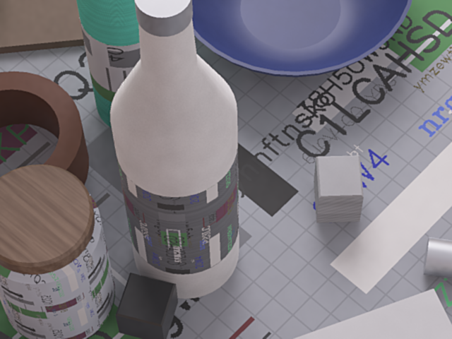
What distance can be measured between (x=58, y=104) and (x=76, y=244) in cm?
17.5

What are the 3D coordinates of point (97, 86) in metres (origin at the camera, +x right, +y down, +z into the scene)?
(-0.094, -0.061, 0.948)

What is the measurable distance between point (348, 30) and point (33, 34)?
0.25 m

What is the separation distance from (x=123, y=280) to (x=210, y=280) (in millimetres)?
66

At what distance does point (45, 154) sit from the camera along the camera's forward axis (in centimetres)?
97.7

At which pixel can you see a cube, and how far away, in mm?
[147,307], 877 mm

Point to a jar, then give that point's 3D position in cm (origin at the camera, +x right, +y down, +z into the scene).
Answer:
[52,255], at (-10.6, 5.3, 79.1)

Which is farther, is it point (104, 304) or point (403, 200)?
point (403, 200)

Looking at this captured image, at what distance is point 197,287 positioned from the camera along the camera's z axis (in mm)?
902

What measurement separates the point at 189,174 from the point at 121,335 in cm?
18.5

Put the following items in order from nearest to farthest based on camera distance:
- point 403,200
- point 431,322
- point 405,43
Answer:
1. point 431,322
2. point 403,200
3. point 405,43

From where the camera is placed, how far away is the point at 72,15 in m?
1.03

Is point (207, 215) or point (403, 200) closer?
point (207, 215)

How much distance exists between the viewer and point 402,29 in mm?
1029

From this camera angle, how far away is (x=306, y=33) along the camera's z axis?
1.02 meters

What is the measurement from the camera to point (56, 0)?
103.8cm

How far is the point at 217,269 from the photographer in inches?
35.12

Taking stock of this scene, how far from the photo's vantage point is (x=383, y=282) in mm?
920

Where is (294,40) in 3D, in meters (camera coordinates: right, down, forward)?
(0.054, -0.102, 1.021)
